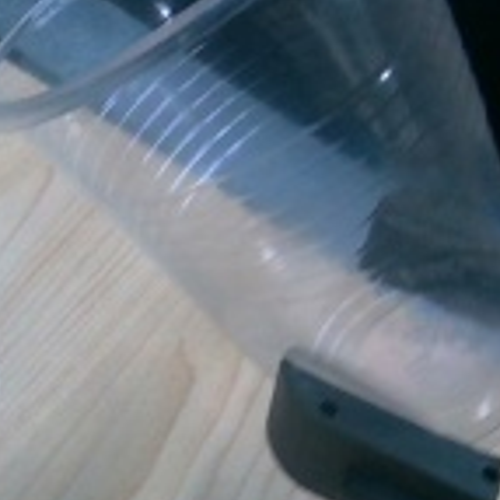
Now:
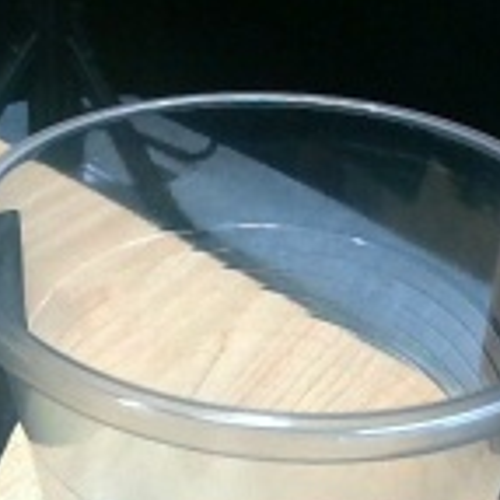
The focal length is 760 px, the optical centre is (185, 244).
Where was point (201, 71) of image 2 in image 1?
out of view
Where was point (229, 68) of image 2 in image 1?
out of view
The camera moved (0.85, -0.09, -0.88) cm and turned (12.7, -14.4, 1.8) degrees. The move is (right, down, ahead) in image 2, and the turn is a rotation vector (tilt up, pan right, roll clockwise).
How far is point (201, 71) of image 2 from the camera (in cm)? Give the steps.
In image 1: out of view, so can't triangulate
Depth by eye ≈ 143.1 cm
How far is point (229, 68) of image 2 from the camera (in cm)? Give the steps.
In image 1: out of view, so can't triangulate
Depth by eye ≈ 137.3 cm
